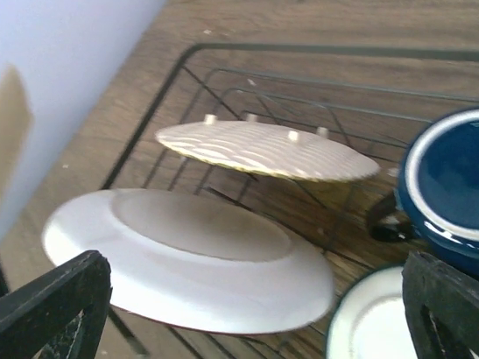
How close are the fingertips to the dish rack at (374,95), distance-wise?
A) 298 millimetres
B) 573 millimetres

A

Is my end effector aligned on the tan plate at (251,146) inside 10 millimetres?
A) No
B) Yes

A

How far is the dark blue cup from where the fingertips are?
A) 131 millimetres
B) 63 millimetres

A

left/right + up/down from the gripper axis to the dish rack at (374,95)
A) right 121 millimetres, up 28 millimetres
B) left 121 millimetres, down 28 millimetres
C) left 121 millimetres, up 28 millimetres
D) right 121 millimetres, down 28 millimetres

D

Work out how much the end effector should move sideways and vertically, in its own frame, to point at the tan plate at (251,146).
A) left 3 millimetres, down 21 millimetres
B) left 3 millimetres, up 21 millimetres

A

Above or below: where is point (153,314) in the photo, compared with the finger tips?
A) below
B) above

A

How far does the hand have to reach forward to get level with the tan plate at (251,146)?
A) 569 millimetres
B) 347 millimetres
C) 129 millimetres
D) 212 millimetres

C

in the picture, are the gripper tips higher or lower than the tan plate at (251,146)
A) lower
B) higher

A

